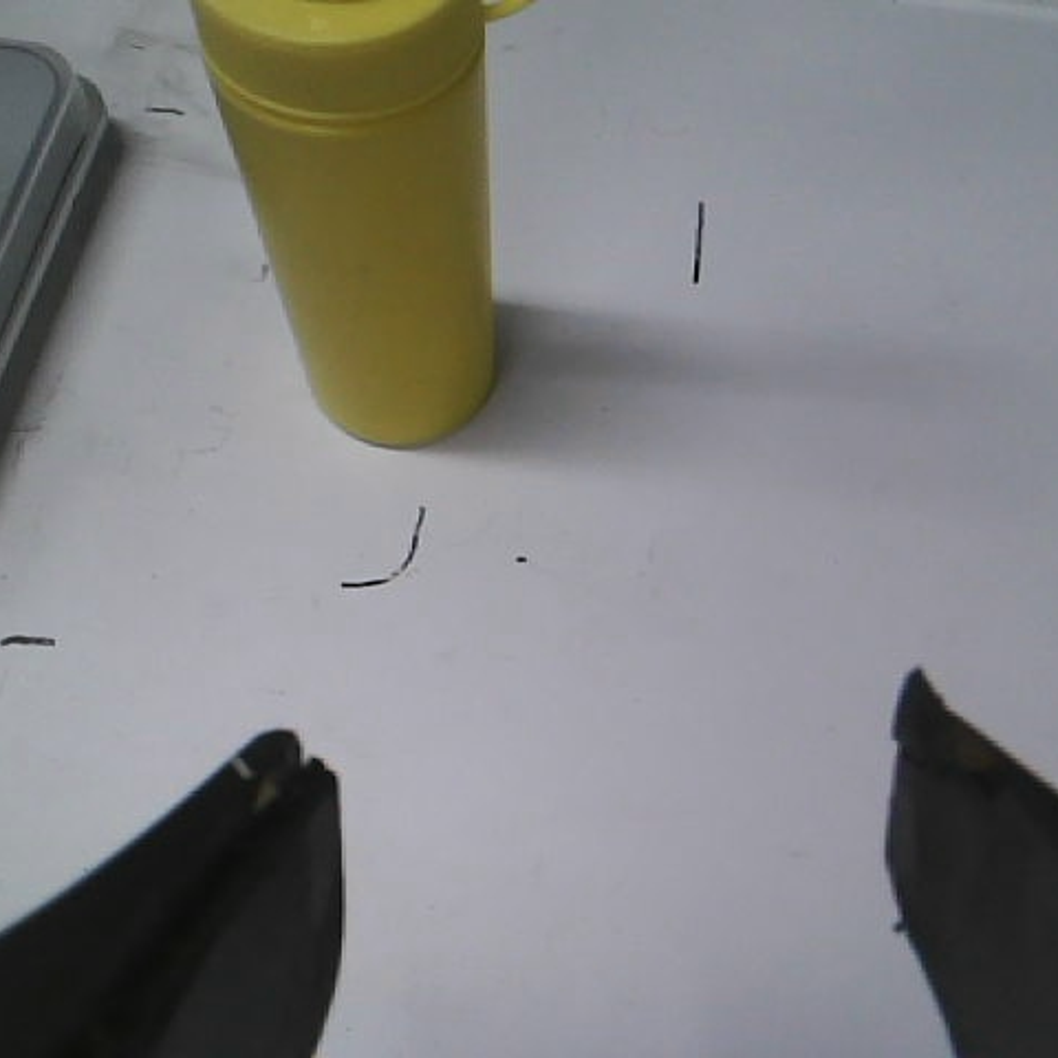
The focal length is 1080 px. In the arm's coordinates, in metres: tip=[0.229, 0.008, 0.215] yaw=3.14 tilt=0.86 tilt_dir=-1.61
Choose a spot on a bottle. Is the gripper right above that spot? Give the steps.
Bottle: pixel (351, 100)
Going straight down, the gripper lands at: (582, 980)
Gap right in the picture ≈ -0.049 m
Gap up in the picture ≈ 0.156 m
Picture right, in the arm's axes = (cos(yaw), sin(yaw)) = (cos(3.14), sin(3.14)) = (-1.000, 0.002)
Picture up, in the arm's axes = (-sin(yaw), cos(yaw)) = (-0.002, -1.000)
Move = gap right × picture right + gap up × picture up = -0.049 × (-1.000, 0.002) + 0.156 × (-0.002, -1.000) = (0.049, -0.156) m
Goal = tip + move = (0.229, 0.008) + (0.049, -0.156) = (0.278, -0.148) m
Distance to move = √(0.049² + (-0.156)²) = 0.164 m
Lined up (within 0.02 m)? 0.164 ≥ 0.02, so no
